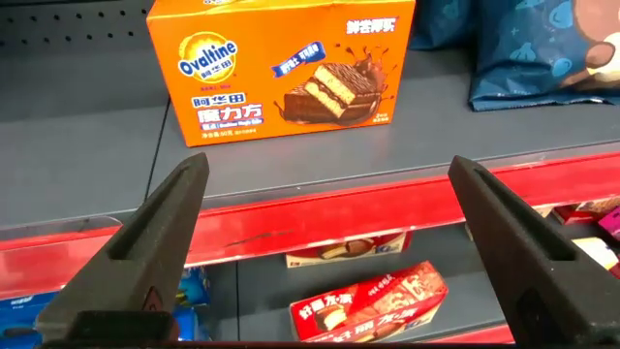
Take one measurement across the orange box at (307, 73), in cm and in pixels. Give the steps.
Real size ~ 17.4 cm
Opposite edges: (164, 73), (400, 73)
Size in pixels = 400 - 164 = 236 px
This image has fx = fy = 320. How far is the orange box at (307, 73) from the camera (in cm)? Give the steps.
Distance = focal length * real size / size in pixels = 320 * 17.4 / 236 = 23.6 cm
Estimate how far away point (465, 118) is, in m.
0.284
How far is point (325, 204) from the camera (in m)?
0.232
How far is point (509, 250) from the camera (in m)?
0.086
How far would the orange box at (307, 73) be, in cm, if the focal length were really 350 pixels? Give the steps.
Distance = focal length * real size / size in pixels = 350 * 17.4 / 236 = 25.8 cm
